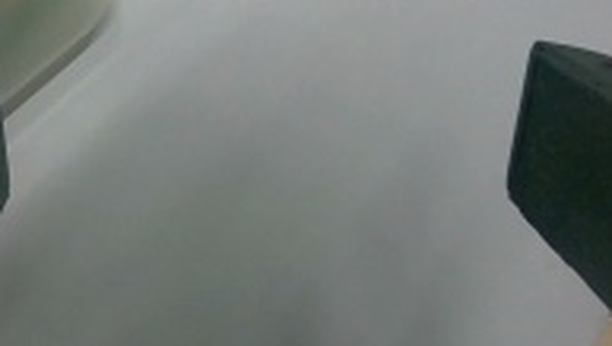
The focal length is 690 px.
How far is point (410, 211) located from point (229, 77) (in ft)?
0.191

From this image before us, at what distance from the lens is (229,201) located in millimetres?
162

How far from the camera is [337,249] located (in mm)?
157

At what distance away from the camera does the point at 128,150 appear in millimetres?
168

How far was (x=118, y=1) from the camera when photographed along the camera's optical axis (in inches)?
7.67

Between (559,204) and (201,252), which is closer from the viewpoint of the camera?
(559,204)

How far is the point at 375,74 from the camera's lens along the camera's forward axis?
18.4 cm

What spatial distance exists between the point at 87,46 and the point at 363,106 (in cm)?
7.8

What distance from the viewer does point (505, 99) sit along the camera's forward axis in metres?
0.182

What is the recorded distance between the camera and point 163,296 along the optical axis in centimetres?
14.8

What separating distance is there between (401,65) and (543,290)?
0.066 meters

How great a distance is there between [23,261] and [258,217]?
0.177 feet

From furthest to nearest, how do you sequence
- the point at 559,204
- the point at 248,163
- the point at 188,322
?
the point at 248,163 > the point at 188,322 > the point at 559,204

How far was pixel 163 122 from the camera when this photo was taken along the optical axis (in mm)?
173

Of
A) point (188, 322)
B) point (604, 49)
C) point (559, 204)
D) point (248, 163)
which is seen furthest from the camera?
point (604, 49)

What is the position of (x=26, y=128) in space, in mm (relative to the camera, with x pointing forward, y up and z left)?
(170, 11, 72)

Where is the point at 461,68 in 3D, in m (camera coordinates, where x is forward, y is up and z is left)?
(0.187, 0.028, -0.040)

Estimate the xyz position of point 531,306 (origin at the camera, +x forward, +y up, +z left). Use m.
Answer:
(0.152, -0.027, -0.046)

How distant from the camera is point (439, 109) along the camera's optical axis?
179 mm

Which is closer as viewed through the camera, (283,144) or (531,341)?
(531,341)

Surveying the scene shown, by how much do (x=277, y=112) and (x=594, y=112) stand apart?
9.5 cm

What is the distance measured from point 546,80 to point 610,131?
0.013 metres
